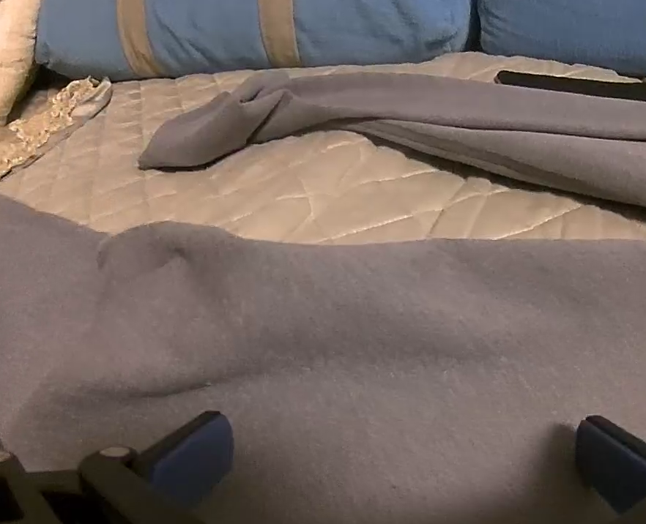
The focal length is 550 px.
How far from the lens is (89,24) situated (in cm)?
62.4

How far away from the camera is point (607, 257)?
17.3cm

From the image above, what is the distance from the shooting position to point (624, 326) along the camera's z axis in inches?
6.25

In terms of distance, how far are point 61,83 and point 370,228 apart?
0.664 meters

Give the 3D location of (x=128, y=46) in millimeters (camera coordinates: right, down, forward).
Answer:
(-256, -274, 630)

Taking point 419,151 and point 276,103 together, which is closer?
point 419,151

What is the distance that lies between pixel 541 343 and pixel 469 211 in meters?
0.131

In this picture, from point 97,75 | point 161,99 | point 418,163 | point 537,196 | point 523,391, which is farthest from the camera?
point 97,75

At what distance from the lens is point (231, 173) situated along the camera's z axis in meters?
0.362

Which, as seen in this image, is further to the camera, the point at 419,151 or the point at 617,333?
the point at 419,151

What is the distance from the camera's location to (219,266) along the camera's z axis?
19.2 cm

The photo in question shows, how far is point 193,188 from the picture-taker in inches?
14.19

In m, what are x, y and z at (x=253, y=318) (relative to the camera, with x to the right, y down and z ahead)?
(-0.023, 0.018, 0.177)

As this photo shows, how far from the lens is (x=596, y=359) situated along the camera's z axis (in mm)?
154

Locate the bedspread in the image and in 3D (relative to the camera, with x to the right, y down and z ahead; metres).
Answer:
(338, 182), at (0.008, -0.047, 0.320)

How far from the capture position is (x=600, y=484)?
10.4 centimetres

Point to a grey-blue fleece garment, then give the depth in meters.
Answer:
(411,321), 0.169 meters

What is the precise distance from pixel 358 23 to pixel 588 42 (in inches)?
8.89

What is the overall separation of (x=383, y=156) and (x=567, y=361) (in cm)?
21.2
